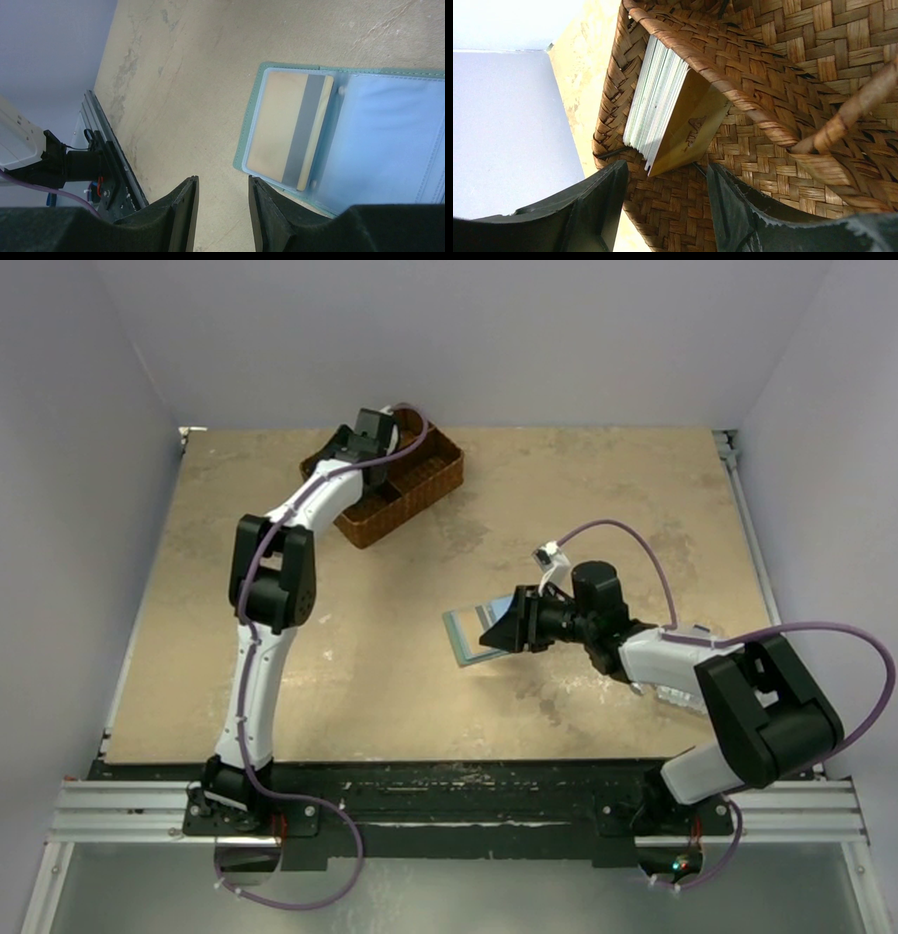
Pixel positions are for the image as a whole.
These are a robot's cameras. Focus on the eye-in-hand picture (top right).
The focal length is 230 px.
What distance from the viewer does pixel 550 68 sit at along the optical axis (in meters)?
0.416

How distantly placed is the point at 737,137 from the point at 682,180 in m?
0.055

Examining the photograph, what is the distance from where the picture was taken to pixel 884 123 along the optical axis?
0.105 meters

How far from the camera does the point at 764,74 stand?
9.8 centimetres

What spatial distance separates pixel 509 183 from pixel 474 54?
0.209m

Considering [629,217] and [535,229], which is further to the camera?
[629,217]

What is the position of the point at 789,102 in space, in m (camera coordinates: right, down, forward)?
(0.043, -0.009, 0.088)

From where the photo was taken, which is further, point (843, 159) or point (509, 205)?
point (509, 205)

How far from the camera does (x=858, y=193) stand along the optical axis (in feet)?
0.188

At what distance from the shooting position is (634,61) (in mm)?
125

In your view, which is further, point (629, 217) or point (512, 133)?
point (512, 133)

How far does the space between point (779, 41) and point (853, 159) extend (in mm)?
83

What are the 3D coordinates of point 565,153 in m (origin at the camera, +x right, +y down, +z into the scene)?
(-0.209, 0.049, 0.416)

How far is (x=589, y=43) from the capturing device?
0.918ft

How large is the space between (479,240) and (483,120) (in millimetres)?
408

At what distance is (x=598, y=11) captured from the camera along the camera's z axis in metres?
0.248

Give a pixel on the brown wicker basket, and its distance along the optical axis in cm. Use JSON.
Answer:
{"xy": [789, 58], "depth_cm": 12.7}

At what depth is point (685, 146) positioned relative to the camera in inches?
6.30
